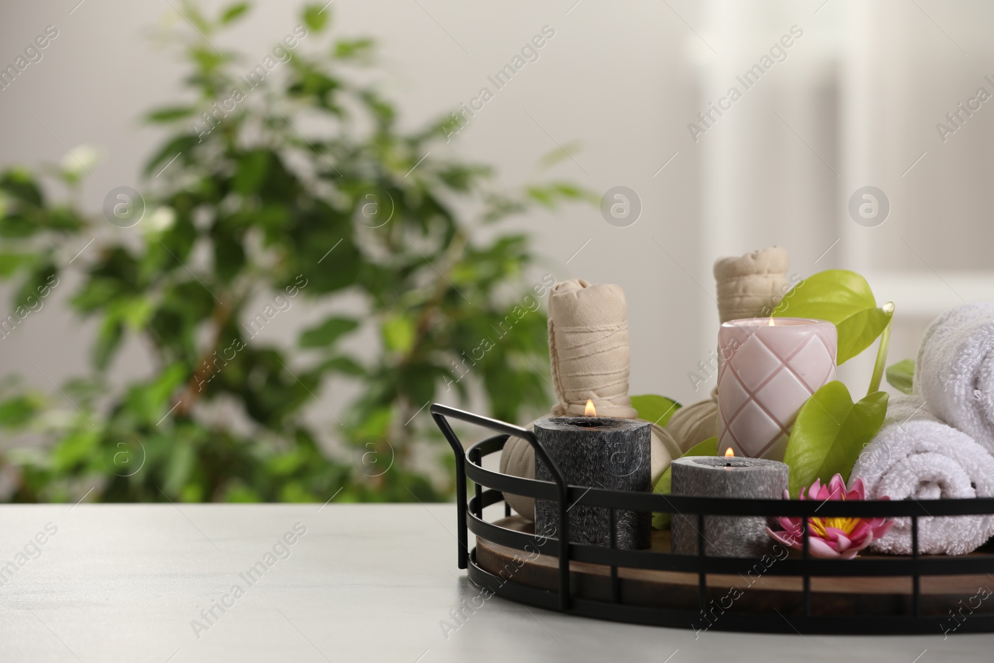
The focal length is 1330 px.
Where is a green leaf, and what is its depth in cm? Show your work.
Location: (839, 308)
Edge pixels: (793, 288), (884, 328)
Apparent size = √((884 - 793)² + (328 - 288)²) = 99 px
Actual size ≈ 6.3 cm
Distance = focal length × actual size / apparent size = 1330 × 6.3 / 99 = 84.6 cm
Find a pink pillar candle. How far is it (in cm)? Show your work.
Location: (768, 379)
Edge pixels: (723, 453), (800, 318)
Apparent size = √((800 - 723)² + (453 - 318)²) = 155 px
Actual size ≈ 9.3 cm
Distance = focal length × actual size / apparent size = 1330 × 9.3 / 155 = 79.8 cm
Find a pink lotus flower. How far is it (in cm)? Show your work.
Location: (832, 528)
Edge pixels: (766, 529), (893, 521)
Apparent size = √((893 - 766)² + (529 - 521)²) = 127 px
Actual size ≈ 6.9 cm
Distance = focal length × actual size / apparent size = 1330 × 6.9 / 127 = 72.3 cm
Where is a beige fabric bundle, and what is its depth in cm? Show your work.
Location: (586, 373)
Edge pixels: (532, 518), (601, 285)
Apparent size = √((601 - 532)² + (518 - 285)²) = 243 px
Actual size ≈ 14.9 cm
Distance = focal length × actual size / apparent size = 1330 × 14.9 / 243 = 81.6 cm
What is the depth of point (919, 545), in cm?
74.0
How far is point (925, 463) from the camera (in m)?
0.732
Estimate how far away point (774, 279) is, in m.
0.856
